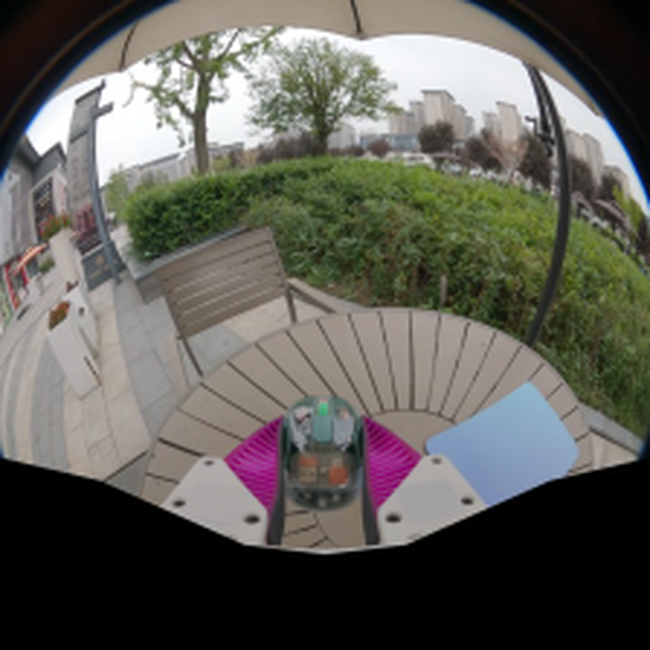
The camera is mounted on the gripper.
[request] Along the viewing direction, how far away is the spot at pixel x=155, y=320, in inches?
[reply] The camera is 82.3 in from the spot at pixel x=155, y=320.
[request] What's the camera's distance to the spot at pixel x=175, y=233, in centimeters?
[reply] About 257.8 cm.
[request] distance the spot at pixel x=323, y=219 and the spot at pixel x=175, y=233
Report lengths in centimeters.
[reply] I get 183.3 cm.
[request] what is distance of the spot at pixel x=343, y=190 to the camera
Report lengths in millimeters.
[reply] It's 2495 mm away.
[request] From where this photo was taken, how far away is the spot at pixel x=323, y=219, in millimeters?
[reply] 2390 mm, roughly.
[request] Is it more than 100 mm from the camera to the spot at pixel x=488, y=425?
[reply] Yes
